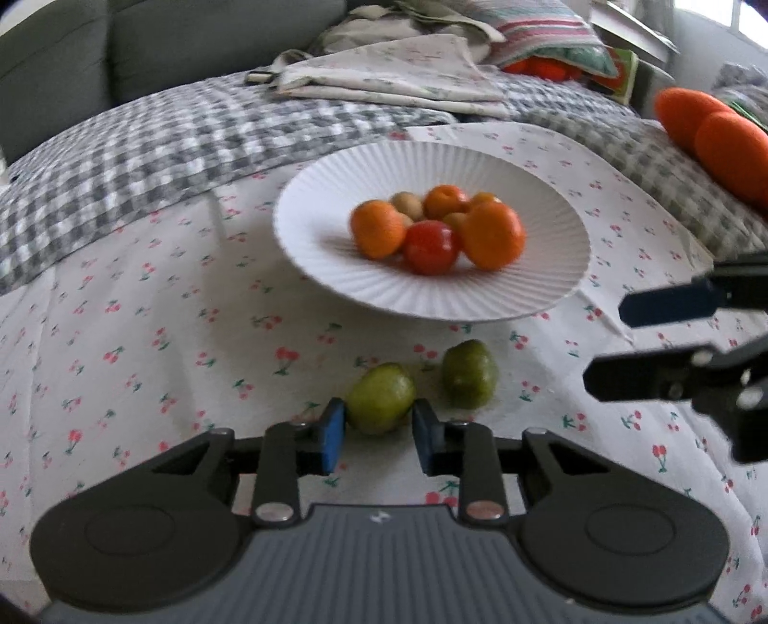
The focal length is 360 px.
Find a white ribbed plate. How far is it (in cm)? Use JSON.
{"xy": [538, 293], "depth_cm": 18.1}
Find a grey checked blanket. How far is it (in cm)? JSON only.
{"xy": [144, 144], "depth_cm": 28.5}
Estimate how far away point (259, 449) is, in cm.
8.9
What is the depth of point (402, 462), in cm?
15.7
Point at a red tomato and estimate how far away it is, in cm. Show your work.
Position in the image: (430, 247)
Endpoints: (403, 243), (458, 254)
Size in the image = √((458 - 403)² + (254 - 243)²) = 56 px
Actual size ≈ 3.5 cm
Depth = focal length × actual size / size in the image = 360 × 3.5 / 56 = 22.5 cm
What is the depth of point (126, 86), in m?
0.509
